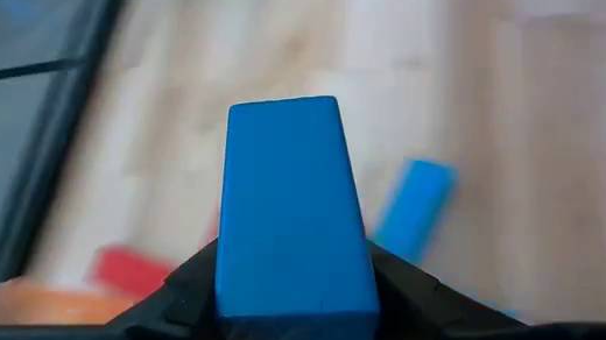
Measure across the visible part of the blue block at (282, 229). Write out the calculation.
Real size ~ 3.0 cm
Opposite edges: (219, 232), (362, 227)
Apparent size = sqrt((362 - 219)**2 + (232 - 227)**2) = 143 px
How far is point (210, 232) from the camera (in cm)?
28.1
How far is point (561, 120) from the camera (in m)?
0.220
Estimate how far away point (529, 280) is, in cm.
19.7
